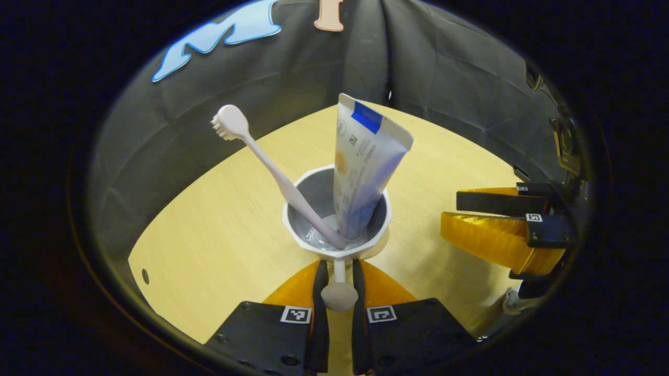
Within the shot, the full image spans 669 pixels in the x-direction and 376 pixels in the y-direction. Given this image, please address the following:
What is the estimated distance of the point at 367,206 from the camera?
11.0 cm

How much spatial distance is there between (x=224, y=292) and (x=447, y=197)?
0.459 m

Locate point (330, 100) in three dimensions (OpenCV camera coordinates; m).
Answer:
(-0.016, -0.397, 0.561)

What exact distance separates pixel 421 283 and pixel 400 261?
56 mm

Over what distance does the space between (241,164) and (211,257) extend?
0.267 meters

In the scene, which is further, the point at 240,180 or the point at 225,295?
the point at 240,180

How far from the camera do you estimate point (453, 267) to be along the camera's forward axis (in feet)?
0.625

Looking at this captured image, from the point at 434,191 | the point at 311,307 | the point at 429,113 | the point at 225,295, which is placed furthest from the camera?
the point at 429,113

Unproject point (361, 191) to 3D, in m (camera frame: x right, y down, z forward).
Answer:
(0.016, 0.001, 0.096)

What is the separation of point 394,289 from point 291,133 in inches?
19.19

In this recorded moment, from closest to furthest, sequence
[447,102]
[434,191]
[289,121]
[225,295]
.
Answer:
[225,295] → [434,191] → [289,121] → [447,102]

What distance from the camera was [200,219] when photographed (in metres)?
0.265

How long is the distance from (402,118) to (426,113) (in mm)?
388

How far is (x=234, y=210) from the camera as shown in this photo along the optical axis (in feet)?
0.925

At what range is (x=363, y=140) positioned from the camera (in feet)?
0.240

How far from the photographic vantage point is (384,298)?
0.066m

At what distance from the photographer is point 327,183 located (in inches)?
6.10

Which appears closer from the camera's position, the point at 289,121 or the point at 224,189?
the point at 224,189

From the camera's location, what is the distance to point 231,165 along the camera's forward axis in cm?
37.4

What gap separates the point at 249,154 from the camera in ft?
1.311

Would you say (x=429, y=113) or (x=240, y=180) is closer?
(x=240, y=180)

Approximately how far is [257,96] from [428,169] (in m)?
0.520

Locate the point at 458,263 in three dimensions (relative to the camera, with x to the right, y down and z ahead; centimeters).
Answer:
(20.8, 14.2, 19.2)
